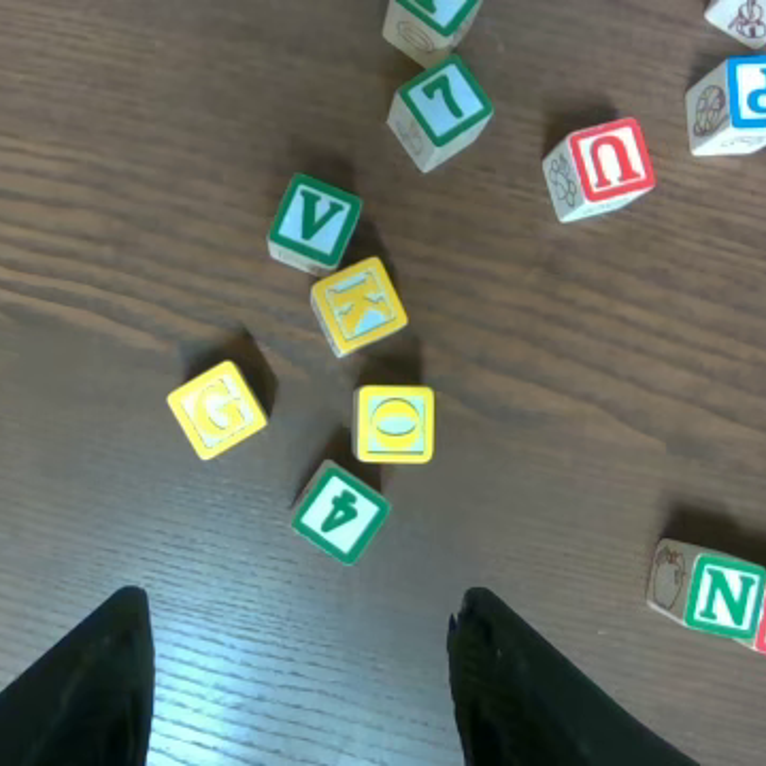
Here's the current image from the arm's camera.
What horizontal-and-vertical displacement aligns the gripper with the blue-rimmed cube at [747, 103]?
Right by 184 mm, then up by 52 mm.
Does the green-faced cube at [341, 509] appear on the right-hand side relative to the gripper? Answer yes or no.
Yes.
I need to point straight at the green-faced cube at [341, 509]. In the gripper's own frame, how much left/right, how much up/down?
Right by 18 mm, then down by 92 mm.
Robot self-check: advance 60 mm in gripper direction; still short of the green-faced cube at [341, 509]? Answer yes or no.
Yes.
